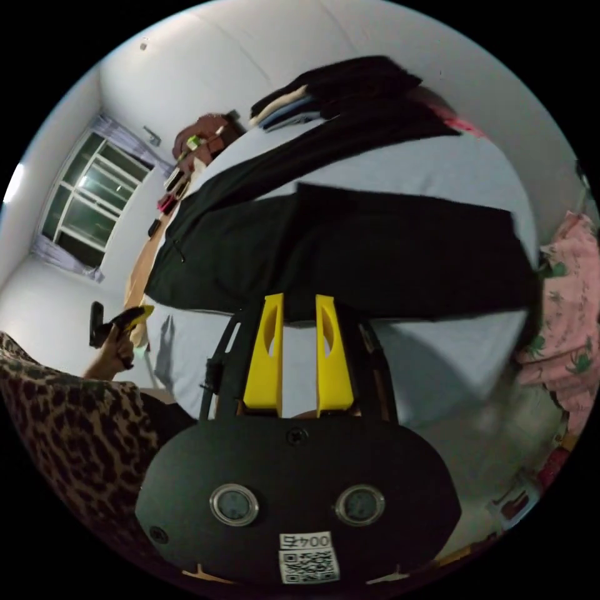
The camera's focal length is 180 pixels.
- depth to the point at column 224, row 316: 12.1 in.
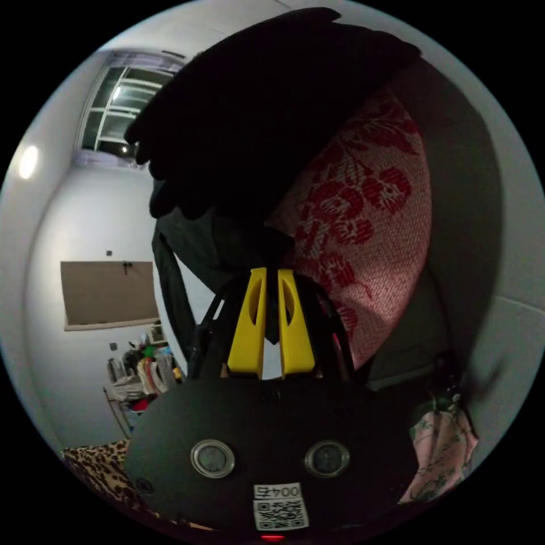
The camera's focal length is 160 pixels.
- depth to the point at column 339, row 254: 6.7 in.
